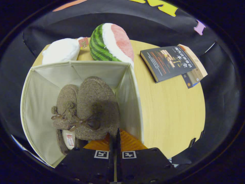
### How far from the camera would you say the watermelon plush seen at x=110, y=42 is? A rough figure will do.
approx. 7 inches

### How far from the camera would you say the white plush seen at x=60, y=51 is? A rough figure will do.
approx. 7 inches

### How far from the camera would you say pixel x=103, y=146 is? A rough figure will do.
approx. 3 inches

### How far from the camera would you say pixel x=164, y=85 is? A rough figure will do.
approx. 13 inches

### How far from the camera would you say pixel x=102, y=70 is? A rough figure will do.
approx. 5 inches

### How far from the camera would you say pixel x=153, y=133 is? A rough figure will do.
approx. 10 inches

